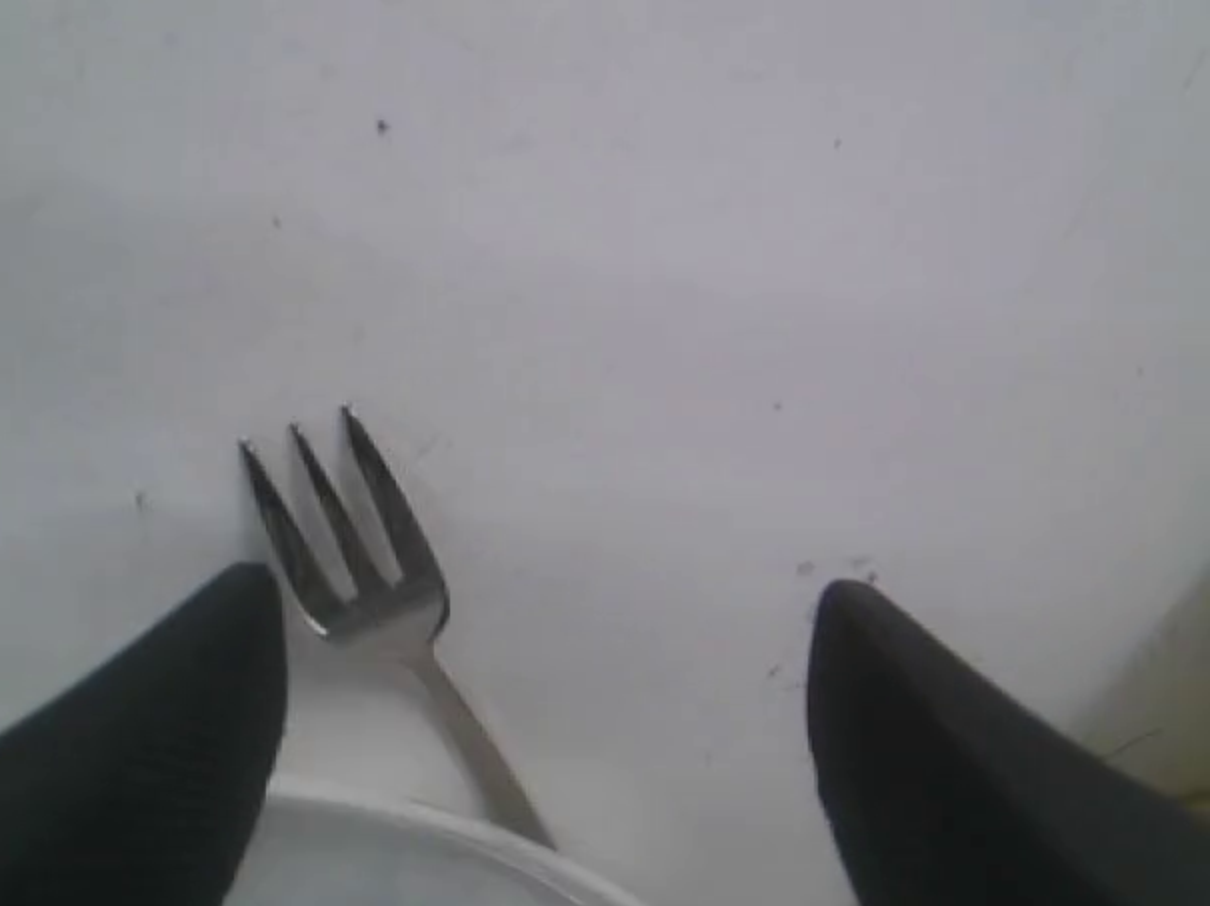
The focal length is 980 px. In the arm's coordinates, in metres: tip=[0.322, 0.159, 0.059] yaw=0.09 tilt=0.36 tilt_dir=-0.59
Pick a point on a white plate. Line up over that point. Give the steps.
White plate: at (363, 879)
Where the gripper would land: (463, 435)
Offset right in the image ≈ -0.025 m
Offset up in the image ≈ -0.102 m
Image right, in the arm's axes = (cos(yaw), sin(yaw)) = (cos(0.09), sin(0.09)) = (0.996, 0.090)
Image up, in the arm's axes = (-sin(yaw), cos(yaw)) = (-0.090, 0.996)
Move = offset right × image right + offset up × image up = -0.025 × (0.996, 0.090) + (-0.102) × (-0.090, 0.996) = (-0.016, -0.104) m
Target = tip + move = (0.322, 0.159) + (-0.016, -0.104) = (0.306, 0.055) m
Length of the move = √((-0.016)² + (-0.104)²) = 0.105 m
Lined up to begin with (within 0.02 m)? 0.105 ≥ 0.02, so no
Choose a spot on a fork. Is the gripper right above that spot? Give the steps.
Fork: at (399, 615)
Where the gripper would land: (463, 435)
Offset right in the image ≈ -0.013 m
Offset up in the image ≈ -0.034 m
Image right, in the arm's axes = (cos(yaw), sin(yaw)) = (cos(0.09), sin(0.09)) = (0.996, 0.090)
Image up, in the arm's axes = (-sin(yaw), cos(yaw)) = (-0.090, 0.996)
Move = offset right × image right + offset up × image up = -0.013 × (0.996, 0.090) + (-0.034) × (-0.090, 0.996) = (-0.010, -0.035) m
Target = tip + move = (0.322, 0.159) + (-0.010, -0.035) = (0.312, 0.124) m
Length of the move = √((-0.010)² + (-0.035)²) = 0.036 m
Lined up (within 0.02 m)? 0.036 ≥ 0.02, so no
